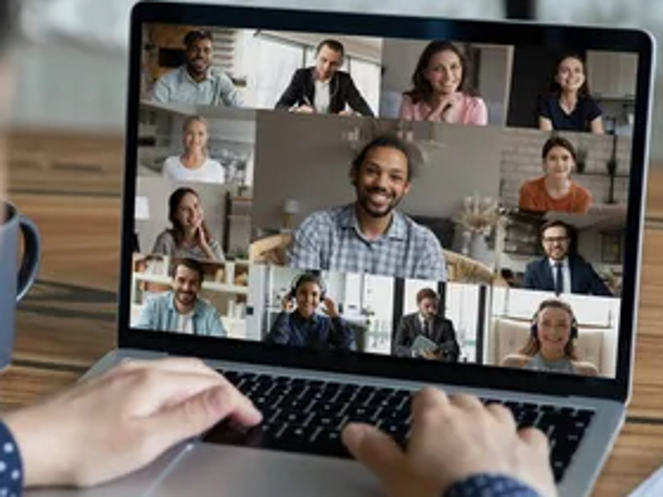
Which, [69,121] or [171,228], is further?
[69,121]

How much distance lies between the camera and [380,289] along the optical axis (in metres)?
1.18

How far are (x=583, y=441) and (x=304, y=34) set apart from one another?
12.9 inches

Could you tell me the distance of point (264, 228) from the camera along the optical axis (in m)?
1.19

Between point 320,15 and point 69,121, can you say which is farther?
point 69,121

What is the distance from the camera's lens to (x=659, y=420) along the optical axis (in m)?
1.13

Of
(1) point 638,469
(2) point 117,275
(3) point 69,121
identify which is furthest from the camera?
(3) point 69,121

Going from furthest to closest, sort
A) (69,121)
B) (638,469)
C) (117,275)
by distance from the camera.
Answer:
(69,121) > (117,275) > (638,469)

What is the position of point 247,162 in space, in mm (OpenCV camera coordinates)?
(-57, -59, 1189)

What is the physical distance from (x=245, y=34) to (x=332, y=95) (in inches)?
2.9

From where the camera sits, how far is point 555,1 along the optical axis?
3.09m

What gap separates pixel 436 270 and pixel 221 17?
23 cm

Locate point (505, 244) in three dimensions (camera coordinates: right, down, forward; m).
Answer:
(0.11, 0.00, 1.15)

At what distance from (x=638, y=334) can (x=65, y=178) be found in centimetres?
61

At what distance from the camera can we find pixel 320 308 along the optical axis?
46.8 inches

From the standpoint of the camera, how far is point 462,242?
1155mm

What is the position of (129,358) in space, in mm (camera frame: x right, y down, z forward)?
(-141, 76, 1214)

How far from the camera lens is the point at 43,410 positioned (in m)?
1.03

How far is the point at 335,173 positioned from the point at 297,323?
0.11 meters

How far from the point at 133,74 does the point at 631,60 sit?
0.34m

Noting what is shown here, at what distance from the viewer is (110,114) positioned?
10.5ft

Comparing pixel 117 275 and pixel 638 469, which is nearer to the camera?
pixel 638 469

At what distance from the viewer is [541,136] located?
3.72 ft
